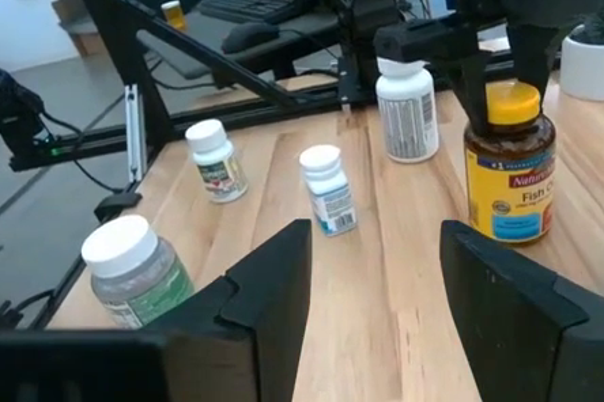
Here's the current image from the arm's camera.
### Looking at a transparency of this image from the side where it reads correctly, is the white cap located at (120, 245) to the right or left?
left

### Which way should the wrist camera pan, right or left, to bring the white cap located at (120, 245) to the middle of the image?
left

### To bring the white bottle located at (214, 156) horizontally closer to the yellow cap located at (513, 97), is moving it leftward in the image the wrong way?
yes

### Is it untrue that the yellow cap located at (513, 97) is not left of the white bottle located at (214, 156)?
no

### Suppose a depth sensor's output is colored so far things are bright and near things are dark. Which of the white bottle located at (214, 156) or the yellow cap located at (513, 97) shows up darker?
the yellow cap

